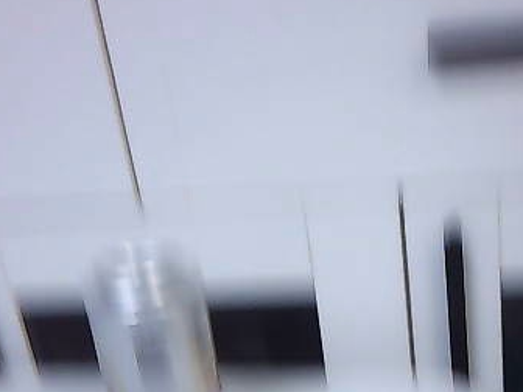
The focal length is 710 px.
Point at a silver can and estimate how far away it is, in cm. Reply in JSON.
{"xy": [156, 355], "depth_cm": 39.5}
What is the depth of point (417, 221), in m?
0.52
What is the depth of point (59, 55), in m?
0.51
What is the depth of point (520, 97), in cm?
47.5
